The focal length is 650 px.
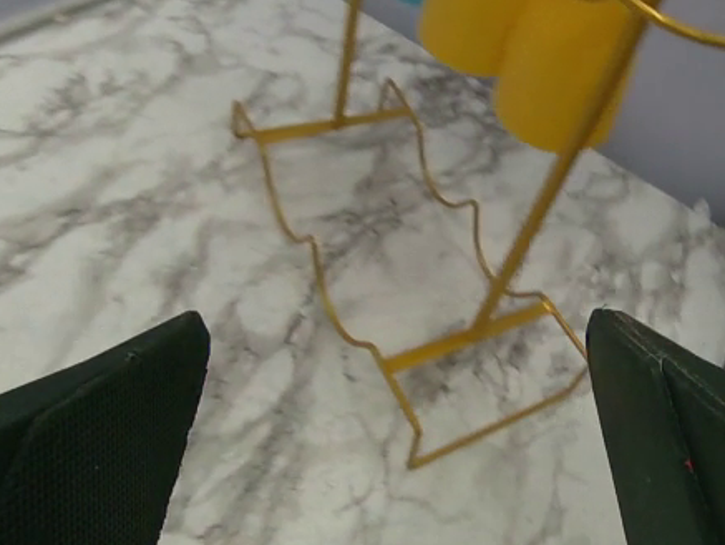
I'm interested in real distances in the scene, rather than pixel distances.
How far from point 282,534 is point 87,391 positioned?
1.129ft

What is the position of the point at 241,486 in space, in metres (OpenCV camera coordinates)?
(-0.076, 0.135, 0.428)

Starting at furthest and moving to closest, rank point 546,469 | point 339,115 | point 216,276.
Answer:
point 339,115
point 216,276
point 546,469

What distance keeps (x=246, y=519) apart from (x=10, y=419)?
13.85 inches

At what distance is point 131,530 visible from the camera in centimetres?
11.6

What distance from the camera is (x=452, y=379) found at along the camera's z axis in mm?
497

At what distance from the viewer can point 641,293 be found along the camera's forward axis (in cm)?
58.1

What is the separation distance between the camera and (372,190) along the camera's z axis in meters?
0.600

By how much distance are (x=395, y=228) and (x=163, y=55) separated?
0.986 feet

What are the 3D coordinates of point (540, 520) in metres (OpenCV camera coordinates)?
(0.122, 0.170, 0.443)

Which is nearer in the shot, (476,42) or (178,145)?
(476,42)

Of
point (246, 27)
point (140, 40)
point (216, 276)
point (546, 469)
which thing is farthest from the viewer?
point (246, 27)

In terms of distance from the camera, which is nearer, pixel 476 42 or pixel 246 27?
pixel 476 42

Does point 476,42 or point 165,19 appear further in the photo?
point 165,19

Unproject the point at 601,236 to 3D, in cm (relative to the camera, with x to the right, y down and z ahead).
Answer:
(23.4, -3.5, 61.7)

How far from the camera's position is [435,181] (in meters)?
0.622

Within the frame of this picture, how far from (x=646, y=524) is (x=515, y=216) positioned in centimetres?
52.2

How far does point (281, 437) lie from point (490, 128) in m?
0.402

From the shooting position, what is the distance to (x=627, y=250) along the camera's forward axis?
61.2 centimetres

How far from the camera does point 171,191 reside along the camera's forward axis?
56.0cm

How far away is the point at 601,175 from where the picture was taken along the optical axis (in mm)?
671

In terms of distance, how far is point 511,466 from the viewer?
463mm

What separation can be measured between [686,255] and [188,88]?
51.7 centimetres
